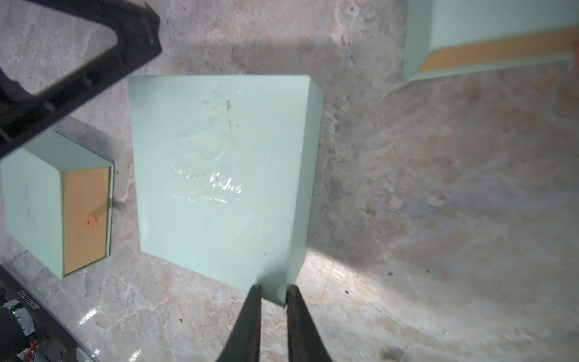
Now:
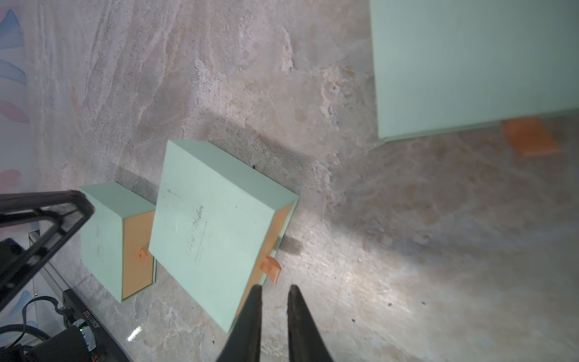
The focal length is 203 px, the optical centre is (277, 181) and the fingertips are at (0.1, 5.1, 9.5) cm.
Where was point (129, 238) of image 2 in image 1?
[72, 199]
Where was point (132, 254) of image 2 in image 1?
[77, 220]
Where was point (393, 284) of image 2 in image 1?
[397, 251]
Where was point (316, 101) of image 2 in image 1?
[327, 26]
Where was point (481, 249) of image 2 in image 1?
[502, 211]
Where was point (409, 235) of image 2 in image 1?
[423, 196]
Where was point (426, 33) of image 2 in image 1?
out of view
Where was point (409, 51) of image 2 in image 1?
out of view
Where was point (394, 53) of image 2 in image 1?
out of view
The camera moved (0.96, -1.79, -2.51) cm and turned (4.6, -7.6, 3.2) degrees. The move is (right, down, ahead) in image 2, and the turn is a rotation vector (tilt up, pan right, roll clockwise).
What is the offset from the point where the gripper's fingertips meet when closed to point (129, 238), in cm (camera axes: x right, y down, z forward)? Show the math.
Same point in image 1: (72, 199)
Lens distortion: small, but non-square pixels can throw off triangulation
Depth ~ 19.5 cm
Right of the camera ~ -14.1 cm
Down from the camera ~ 5.1 cm
Offset = (right, down, depth) - fingertips = (-14.1, 5.1, 19.5) - (0.1, 5.1, 9.5) = (-14.2, 0.0, 10.0) cm
Would the fingertips close on that exact spot? no
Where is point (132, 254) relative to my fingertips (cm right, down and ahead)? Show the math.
Same point in image 1: (77, 220)
Lens distortion: small, but non-square pixels can throw off triangulation
Depth ~ 20.2 cm
Right of the camera ~ -14.3 cm
Down from the camera ~ 6.8 cm
Offset = (right, down, depth) - fingertips = (-14.3, 6.8, 20.2) - (0.1, 5.1, 9.5) = (-14.4, 1.7, 10.7) cm
Would the fingertips close on that exact spot? no
